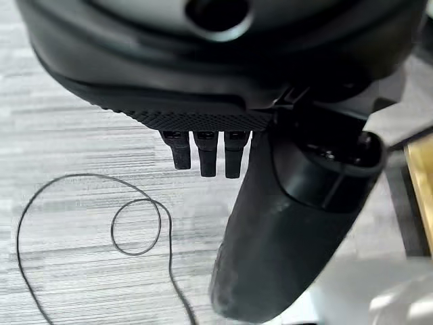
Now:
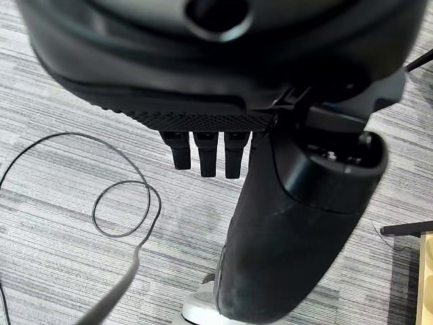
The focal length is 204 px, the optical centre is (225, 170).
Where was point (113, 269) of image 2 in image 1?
[153, 281]
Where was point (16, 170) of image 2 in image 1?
[26, 231]
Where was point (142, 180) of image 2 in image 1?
[144, 195]
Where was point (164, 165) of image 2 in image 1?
[158, 174]
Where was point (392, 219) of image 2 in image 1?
hidden
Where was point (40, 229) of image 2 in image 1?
[73, 274]
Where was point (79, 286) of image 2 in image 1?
[130, 307]
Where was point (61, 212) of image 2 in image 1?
[85, 252]
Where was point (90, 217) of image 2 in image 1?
[112, 245]
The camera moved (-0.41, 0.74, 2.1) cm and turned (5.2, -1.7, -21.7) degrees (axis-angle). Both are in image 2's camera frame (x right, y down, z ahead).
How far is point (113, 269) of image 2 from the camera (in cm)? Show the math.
In image 1: (153, 281)
Lens distortion: small
Without the rotation = (153, 281) rotated by (-5.2, 1.7, 21.7) degrees = (116, 269)
Parallax in x = 116 - 113 = 3 px, too small to triangulate
Estimated depth ~ 48.7 cm
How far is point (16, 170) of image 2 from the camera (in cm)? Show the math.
In image 1: (26, 231)
Lens distortion: small
Without the rotation = (26, 231) rotated by (-5.2, 1.7, 21.7) degrees = (23, 172)
Parallax in x = 23 - 16 = 7 px, too small to triangulate
Estimated depth ~ 51.1 cm
